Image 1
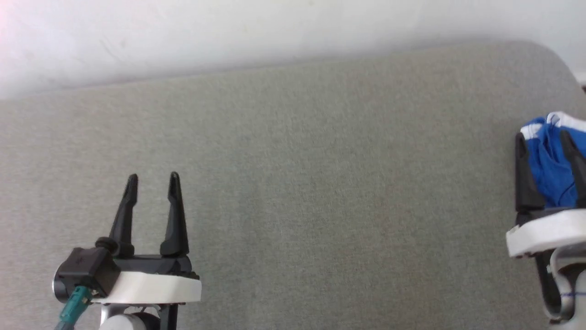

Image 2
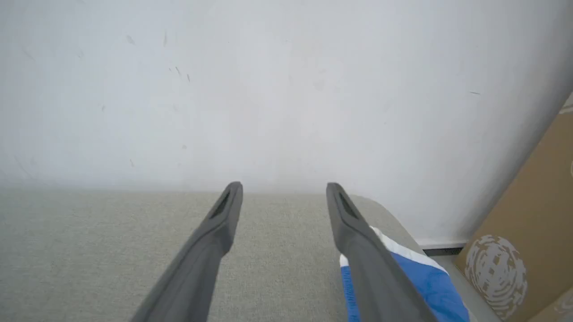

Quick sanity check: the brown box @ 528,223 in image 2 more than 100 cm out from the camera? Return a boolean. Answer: false
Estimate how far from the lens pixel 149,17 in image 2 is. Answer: Looks like 37.7 cm.
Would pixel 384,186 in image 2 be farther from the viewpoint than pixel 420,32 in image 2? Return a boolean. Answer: true
